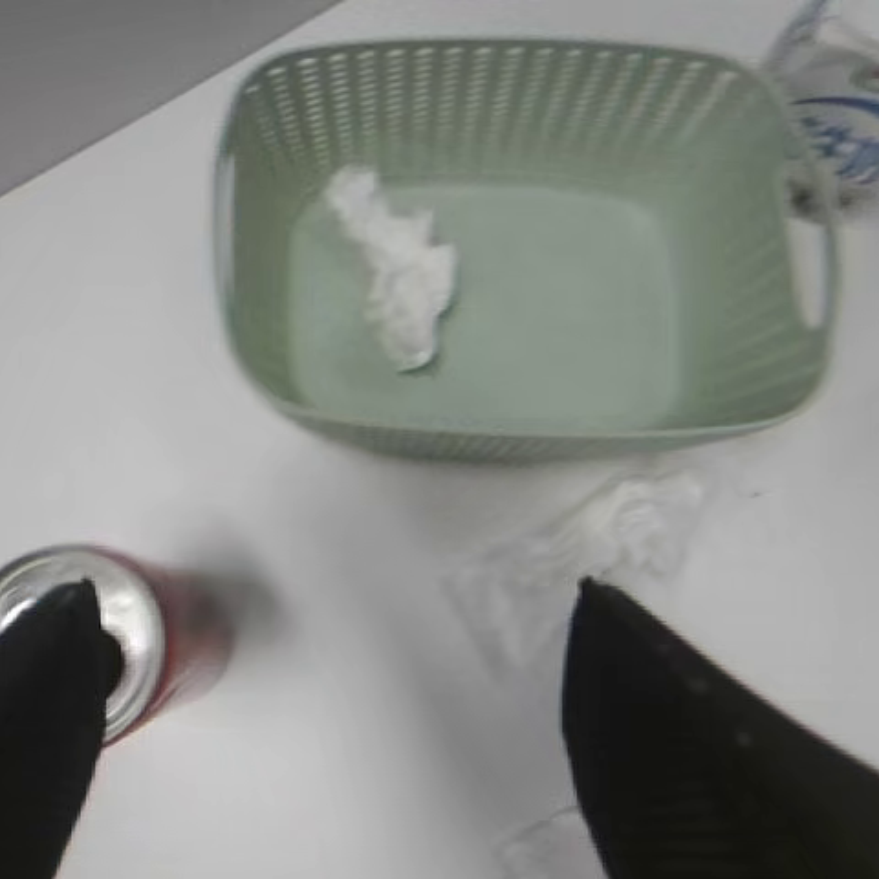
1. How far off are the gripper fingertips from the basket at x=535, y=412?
29.8 cm.
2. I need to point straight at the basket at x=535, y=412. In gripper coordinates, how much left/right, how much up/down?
9.2 cm to the right / 6.7 cm down.
